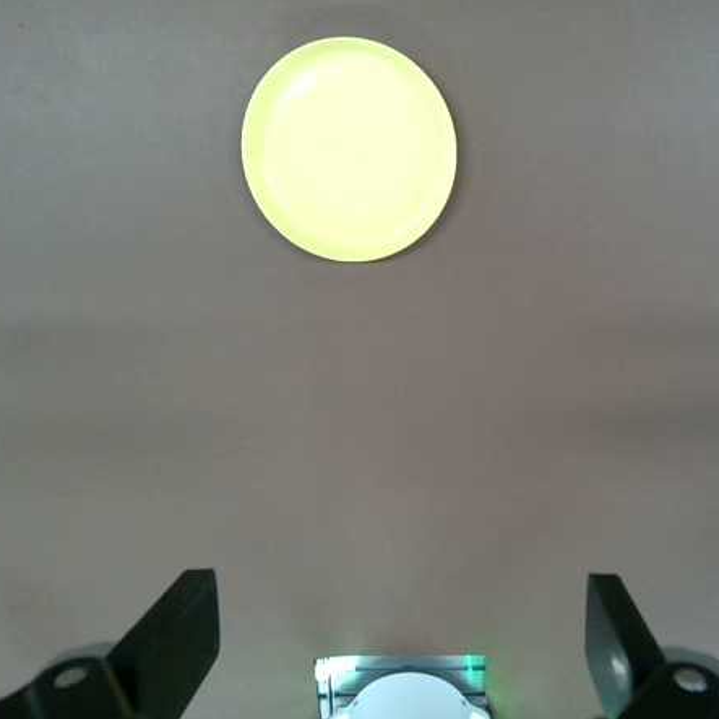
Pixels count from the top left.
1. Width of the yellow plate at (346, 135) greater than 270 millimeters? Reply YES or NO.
NO
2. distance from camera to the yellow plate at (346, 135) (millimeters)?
549 millimeters or so.
